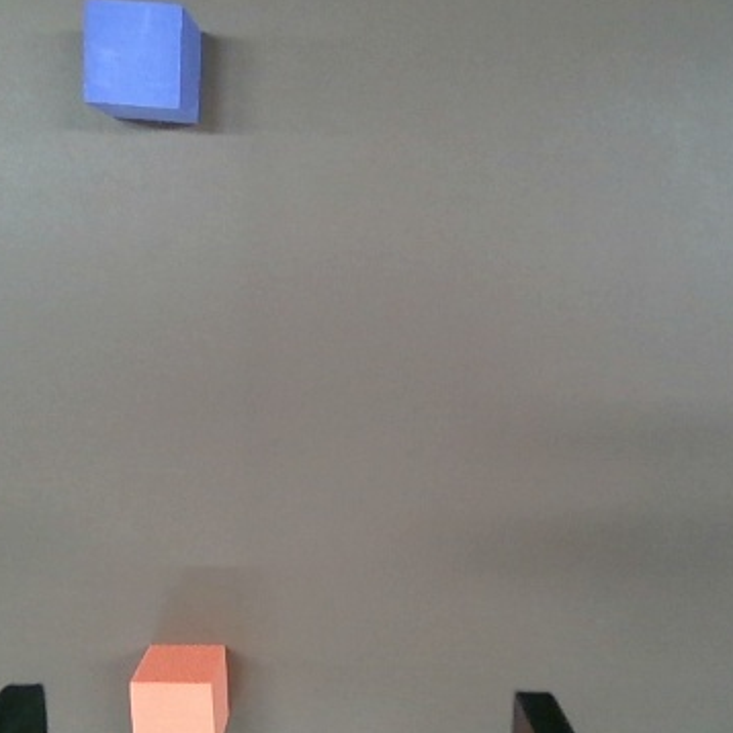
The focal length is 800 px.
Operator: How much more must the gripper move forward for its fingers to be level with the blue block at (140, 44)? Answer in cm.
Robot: 34.8 cm
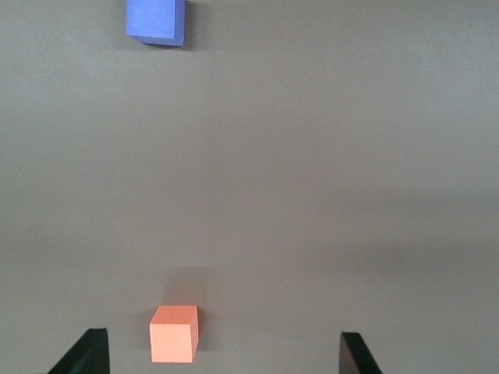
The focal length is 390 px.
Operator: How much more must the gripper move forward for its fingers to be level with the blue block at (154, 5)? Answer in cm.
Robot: 34.5 cm
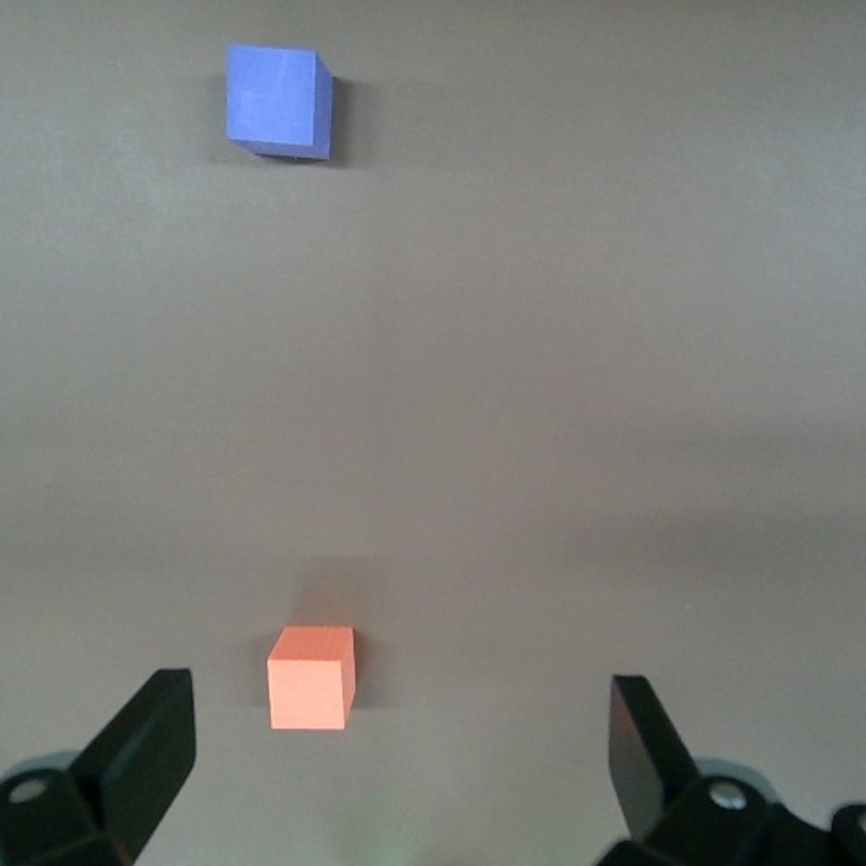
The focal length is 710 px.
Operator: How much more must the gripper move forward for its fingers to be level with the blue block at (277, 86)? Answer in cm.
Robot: 34.5 cm
